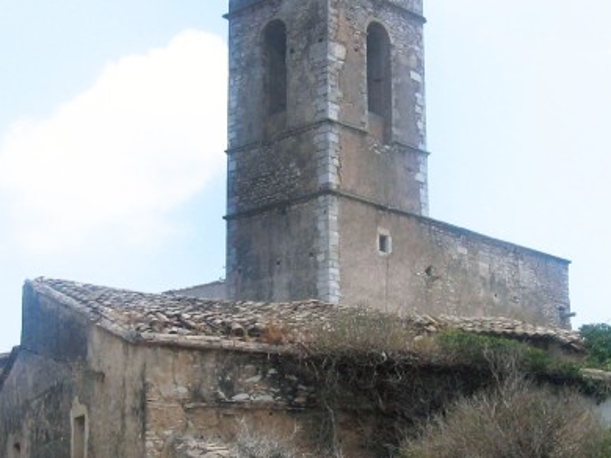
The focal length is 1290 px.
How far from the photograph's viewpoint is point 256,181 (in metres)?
30.6

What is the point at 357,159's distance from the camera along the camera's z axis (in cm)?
2999

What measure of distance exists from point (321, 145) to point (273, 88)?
2902 millimetres

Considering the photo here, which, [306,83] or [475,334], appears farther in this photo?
[306,83]

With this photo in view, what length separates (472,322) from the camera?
18.5m

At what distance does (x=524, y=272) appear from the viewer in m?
31.9

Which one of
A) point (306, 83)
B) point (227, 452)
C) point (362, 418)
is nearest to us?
point (227, 452)

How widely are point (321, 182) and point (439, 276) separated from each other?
11.7ft

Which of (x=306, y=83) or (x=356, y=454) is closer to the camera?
(x=356, y=454)

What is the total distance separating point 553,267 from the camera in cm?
3289

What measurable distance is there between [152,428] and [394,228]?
51.2 ft

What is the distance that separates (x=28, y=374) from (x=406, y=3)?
1705 centimetres

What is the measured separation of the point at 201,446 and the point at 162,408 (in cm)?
95

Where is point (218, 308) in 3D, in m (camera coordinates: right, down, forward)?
(-1.20, 1.09, 17.83)

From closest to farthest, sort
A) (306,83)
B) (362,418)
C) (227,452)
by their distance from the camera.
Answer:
1. (227,452)
2. (362,418)
3. (306,83)

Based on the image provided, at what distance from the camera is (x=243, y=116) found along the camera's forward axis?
103ft

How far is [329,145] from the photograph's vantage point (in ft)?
95.8

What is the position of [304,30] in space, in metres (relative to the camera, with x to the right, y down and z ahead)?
(-0.01, -4.60, 30.49)

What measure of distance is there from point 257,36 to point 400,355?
1644cm

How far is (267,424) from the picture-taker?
1570 centimetres

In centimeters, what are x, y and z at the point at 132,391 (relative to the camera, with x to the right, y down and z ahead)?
(-204, 191, 1518)

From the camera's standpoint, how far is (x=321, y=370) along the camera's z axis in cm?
1618

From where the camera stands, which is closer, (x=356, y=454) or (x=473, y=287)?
(x=356, y=454)
